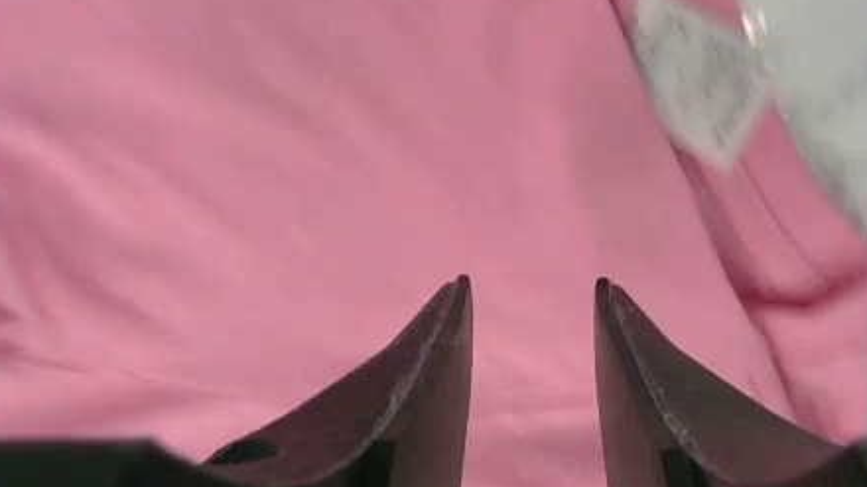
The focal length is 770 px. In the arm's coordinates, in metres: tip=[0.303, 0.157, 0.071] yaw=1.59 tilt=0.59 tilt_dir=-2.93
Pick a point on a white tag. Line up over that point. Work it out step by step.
White tag: pixel (698, 64)
Spot straight below the gripper: (561, 205)
Offset right in the image ≈ 0.035 m
Offset up in the image ≈ 0.038 m
Image right, in the arm's axes = (cos(yaw), sin(yaw)) = (cos(1.59), sin(1.59)) = (-0.019, 1.000)
Image up, in the arm's axes = (-sin(yaw), cos(yaw)) = (-1.000, -0.019)
Move = offset right * image right + offset up * image up = 0.035 * (-0.019, 1.000) + 0.038 * (-1.000, -0.019) = (-0.039, 0.034) m
New position = tip + move = (0.303, 0.157) + (-0.039, 0.034) = (0.264, 0.191) m
Distance to move = sqrt((-0.039)^2 + 0.034^2) = 0.052 m
Already lined up (within 0.02 m)? 0.052 >= 0.02, so no
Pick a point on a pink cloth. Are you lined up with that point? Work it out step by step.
Pink cloth: pixel (274, 64)
Spot straight below the gripper: (561, 205)
Offset right in the image ≈ -0.076 m
Offset up in the image ≈ 0.037 m
Image right, in the arm's axes = (cos(yaw), sin(yaw)) = (cos(1.59), sin(1.59)) = (-0.019, 1.000)
Image up, in the arm's axes = (-sin(yaw), cos(yaw)) = (-1.000, -0.019)
Move = offset right * image right + offset up * image up = -0.076 * (-0.019, 1.000) + 0.037 * (-1.000, -0.019) = (-0.036, -0.077) m
New position = tip + move = (0.303, 0.157) + (-0.036, -0.077) = (0.267, 0.080) m
Distance to move = sqrt((-0.036)^2 + (-0.077)^2) = 0.085 m
Lined up (within 0.02 m)? 0.085 >= 0.02, so no
